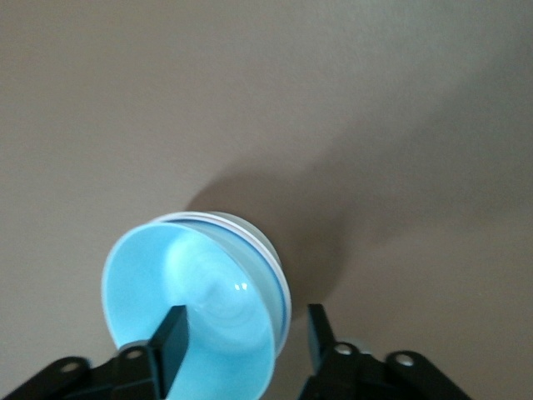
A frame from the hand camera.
Operator: Is the light blue bowl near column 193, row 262 still farther away than 3.6 cm along the line the tool tip is pointing? True or false?
Robot: True.
Operator: Estimate the vertical offset, in the tool frame, from the end-effector axis to the light blue bowl. A rough figure will do.
Robot: Nudge it 1 cm up.
Operator: Does aligning the hand with the light blue bowl involve moving right? True or false?
Robot: False.
